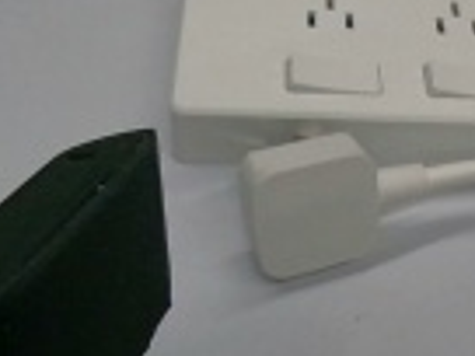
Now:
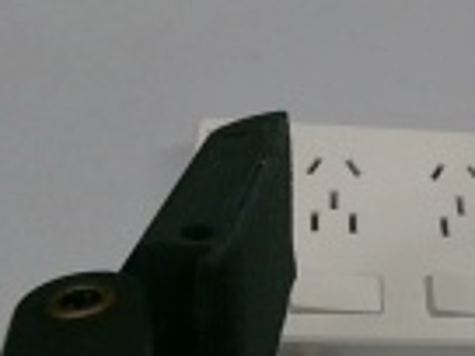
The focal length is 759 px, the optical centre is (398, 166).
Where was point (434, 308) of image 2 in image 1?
[433, 90]
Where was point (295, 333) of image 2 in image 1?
[295, 108]
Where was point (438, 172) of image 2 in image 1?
out of view
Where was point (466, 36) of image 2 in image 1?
out of view
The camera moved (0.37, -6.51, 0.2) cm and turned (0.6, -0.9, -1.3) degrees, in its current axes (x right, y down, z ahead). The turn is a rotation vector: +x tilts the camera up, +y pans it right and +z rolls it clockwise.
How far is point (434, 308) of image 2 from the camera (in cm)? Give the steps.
In image 1: (433, 90)
Lens distortion: small
Corrected for the turn = (433, 90) rotated by (-0.6, 0.9, 1.3) degrees = (447, 99)
Shift in y = 99 − 308 = -209 px
Pixels from centre = 99 − 166 = -67 px
Depth = (focal length × move down − pixels from centre × move ahead) ÷ shift = (759 × (-6.51) − (-67) × 0.2) ÷ (-209) = (-4941.09 − (-13.4)) ÷ (-209) = -4927.69 ÷ (-209) = 23.6 cm
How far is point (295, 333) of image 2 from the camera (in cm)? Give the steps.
In image 1: (295, 108)
Lens distortion: small
Corrected for the turn = (295, 108) rotated by (-0.6, 0.9, 1.3) degrees = (308, 114)
Shift in y = 114 − 333 = -219 px
Pixels from centre = 114 − 166 = -52 px
Depth = (focal length × move down − pixels from centre × move ahead) ÷ shift = (759 × (-6.51) − (-52) × 0.2) ÷ (-219) = (-4941.09 − (-10.4)) ÷ (-219) = -4930.69 ÷ (-219) = 22.5 cm
